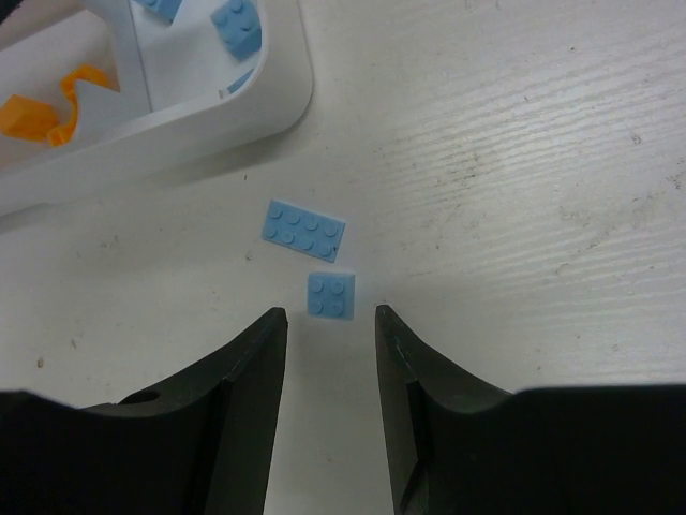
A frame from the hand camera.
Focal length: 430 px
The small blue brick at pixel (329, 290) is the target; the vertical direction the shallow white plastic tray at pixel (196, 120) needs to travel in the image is down.
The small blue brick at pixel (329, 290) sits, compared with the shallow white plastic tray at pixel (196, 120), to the right in the photo.
